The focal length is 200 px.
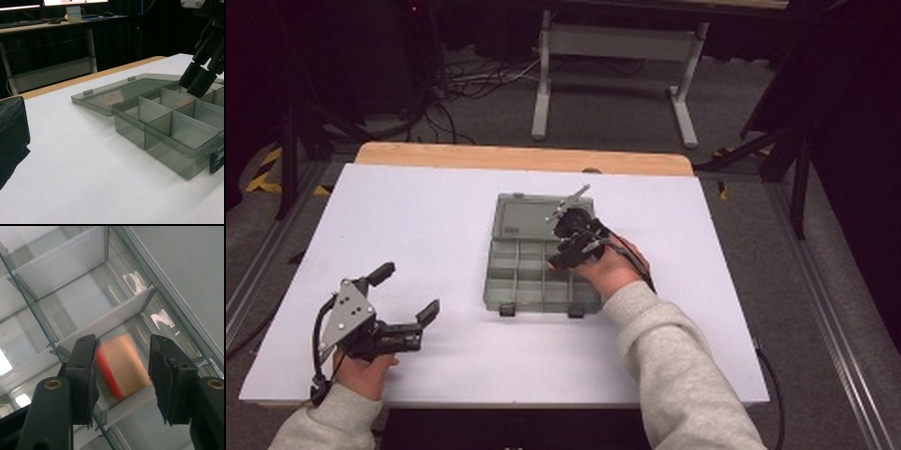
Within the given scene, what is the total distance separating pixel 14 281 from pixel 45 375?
0.066m

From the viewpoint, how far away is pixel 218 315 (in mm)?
151

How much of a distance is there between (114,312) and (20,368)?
0.057 m

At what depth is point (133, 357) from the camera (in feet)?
0.338

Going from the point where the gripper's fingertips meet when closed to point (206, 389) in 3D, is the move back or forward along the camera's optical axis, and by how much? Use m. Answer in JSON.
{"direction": "back", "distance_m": 0.052}

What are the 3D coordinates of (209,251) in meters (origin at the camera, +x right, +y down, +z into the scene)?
(0.076, -0.068, 0.160)

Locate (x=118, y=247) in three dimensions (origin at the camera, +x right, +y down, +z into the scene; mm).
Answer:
(5, -71, 158)

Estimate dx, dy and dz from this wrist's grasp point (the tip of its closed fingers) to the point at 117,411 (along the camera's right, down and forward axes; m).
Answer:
(-0.002, 0.040, 0.016)

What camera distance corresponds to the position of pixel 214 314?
5.93 inches

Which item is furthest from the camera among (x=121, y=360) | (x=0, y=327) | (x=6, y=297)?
(x=0, y=327)

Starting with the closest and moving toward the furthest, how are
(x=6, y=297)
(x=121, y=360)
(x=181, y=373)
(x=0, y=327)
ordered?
(x=181, y=373) < (x=121, y=360) < (x=6, y=297) < (x=0, y=327)

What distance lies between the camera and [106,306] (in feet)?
0.498

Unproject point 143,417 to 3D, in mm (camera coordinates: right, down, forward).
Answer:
(21, 55, 140)

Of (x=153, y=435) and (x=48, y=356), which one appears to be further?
(x=153, y=435)

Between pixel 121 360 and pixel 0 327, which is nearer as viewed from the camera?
pixel 121 360

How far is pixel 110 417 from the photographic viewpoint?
0.122 meters

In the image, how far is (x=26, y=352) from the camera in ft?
0.470

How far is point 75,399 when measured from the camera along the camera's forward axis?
6.1cm

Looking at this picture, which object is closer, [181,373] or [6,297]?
[181,373]

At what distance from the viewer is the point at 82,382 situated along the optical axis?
0.060 metres

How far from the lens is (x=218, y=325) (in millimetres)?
149

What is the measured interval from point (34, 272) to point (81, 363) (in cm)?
8.2

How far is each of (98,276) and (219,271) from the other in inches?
3.67

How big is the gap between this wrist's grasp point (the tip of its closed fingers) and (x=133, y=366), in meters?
0.014

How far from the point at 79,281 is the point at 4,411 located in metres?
0.106

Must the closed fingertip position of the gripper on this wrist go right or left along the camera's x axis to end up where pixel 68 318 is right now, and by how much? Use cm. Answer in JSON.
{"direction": "left", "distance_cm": 3.7}
